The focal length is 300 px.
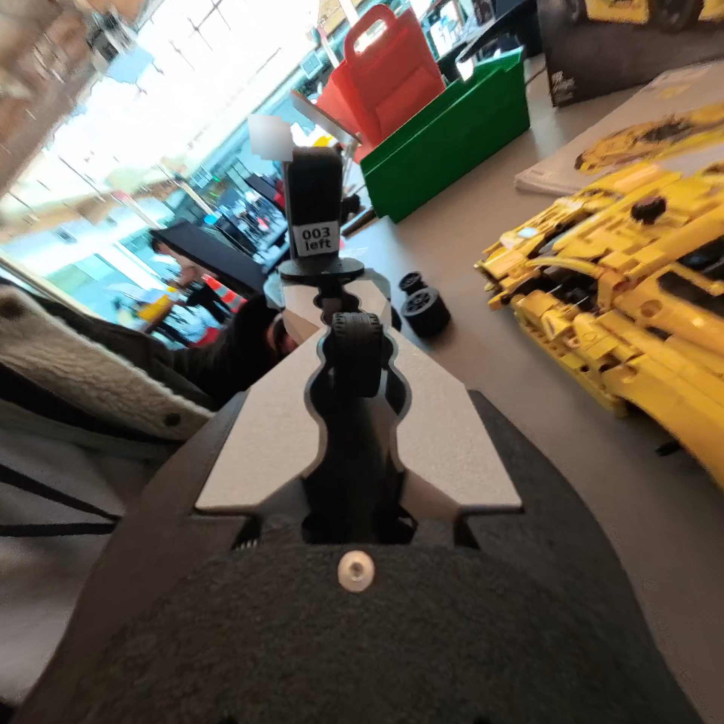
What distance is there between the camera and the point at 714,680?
10.2 cm

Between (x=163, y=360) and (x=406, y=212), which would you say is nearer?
(x=163, y=360)

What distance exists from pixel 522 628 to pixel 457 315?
0.935 feet

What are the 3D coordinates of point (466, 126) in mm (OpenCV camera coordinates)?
(167, -377, 486)

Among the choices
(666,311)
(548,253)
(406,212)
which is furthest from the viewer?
(406,212)

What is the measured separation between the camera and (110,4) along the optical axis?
3.463 m

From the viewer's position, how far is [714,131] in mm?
252

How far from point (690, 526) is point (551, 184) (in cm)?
35.3

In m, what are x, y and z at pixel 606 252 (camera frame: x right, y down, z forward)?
(0.130, -0.058, 0.161)

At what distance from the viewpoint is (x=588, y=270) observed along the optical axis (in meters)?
0.159

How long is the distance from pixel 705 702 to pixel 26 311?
1.430 ft

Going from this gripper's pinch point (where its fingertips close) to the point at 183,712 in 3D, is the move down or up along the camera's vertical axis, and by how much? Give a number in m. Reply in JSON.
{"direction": "down", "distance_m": 0.058}

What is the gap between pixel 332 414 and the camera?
28.9 centimetres

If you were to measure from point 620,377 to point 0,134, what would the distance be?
20.549 ft

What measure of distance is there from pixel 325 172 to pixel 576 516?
250 mm

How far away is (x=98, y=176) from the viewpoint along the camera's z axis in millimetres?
4893

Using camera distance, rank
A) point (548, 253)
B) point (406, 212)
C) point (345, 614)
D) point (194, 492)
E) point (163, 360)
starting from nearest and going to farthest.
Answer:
1. point (345, 614)
2. point (194, 492)
3. point (548, 253)
4. point (163, 360)
5. point (406, 212)

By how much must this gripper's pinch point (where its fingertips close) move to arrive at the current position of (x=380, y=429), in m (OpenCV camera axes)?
(0.017, 0.075, 0.116)

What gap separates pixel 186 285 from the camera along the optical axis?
3.016 metres

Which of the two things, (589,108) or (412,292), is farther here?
(589,108)

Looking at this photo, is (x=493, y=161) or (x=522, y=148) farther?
(x=493, y=161)

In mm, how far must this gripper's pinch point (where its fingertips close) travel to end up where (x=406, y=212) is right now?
505

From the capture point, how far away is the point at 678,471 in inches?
5.50

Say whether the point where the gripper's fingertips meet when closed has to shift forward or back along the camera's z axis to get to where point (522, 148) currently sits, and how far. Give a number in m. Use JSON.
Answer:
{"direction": "forward", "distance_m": 0.319}

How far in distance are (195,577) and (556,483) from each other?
73mm

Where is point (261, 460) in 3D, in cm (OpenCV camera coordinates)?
(-2.4, 2.4, 7.3)

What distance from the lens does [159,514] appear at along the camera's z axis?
62mm
